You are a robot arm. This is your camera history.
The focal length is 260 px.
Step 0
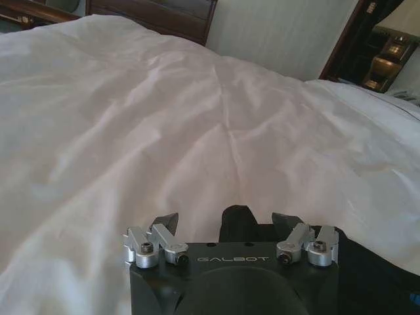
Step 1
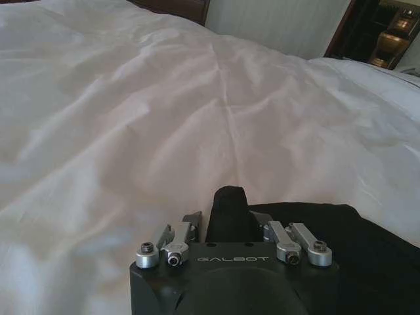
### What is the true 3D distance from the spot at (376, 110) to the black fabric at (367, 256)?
Approximately 56.3 centimetres

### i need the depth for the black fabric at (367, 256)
Approximately 22.0 centimetres

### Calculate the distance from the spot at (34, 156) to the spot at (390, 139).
Approximately 59.9 centimetres

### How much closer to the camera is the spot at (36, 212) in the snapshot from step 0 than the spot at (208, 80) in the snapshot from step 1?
27.6 centimetres

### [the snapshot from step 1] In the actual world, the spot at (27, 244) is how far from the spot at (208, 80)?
Approximately 41.6 centimetres

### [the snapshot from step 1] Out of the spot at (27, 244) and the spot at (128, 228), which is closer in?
The spot at (27, 244)

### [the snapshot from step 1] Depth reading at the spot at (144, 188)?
Approximately 21.8 centimetres

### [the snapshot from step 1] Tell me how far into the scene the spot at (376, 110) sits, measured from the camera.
Approximately 65.5 centimetres

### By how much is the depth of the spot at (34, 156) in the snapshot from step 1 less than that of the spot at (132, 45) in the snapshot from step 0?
62.3 centimetres

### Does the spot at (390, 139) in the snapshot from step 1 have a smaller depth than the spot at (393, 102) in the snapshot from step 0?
Yep

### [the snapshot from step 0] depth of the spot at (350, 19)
Approximately 293.9 centimetres

